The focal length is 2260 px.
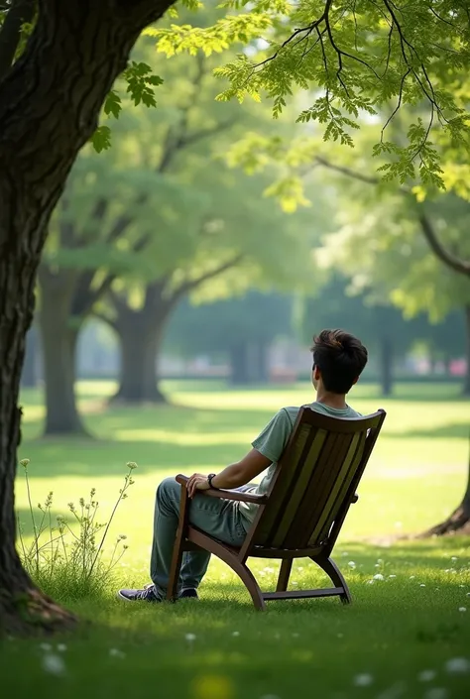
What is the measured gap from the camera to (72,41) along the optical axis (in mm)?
9656

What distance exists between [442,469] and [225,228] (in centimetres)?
3904

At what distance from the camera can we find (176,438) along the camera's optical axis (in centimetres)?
5756

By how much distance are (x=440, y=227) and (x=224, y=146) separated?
6.91 metres

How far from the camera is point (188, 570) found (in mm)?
13055

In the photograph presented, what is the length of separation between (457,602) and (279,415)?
6.46 ft

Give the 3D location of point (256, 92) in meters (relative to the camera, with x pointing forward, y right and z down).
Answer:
(15.35, 0.14, -1.75)

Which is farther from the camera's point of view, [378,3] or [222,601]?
[378,3]

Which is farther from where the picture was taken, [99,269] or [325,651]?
[99,269]

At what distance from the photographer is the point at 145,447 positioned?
51500 mm

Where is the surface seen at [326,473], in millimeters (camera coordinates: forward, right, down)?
(11797, 479, 648)

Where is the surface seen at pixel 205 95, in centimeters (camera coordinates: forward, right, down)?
(6200, -80, -697)

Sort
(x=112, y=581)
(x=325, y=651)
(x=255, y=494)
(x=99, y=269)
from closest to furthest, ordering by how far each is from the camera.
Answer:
1. (x=325, y=651)
2. (x=255, y=494)
3. (x=112, y=581)
4. (x=99, y=269)

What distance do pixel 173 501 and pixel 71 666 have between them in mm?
4600

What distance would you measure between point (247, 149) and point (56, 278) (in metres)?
30.9

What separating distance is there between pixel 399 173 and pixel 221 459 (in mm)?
28547

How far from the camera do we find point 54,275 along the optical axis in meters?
56.9

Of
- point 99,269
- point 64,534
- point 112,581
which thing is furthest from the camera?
point 99,269

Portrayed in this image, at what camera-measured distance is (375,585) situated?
49.4 ft

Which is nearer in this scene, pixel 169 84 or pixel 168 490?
pixel 168 490

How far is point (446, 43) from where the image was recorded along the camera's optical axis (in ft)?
68.6

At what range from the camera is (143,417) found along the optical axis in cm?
7900

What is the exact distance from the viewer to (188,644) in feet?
30.0
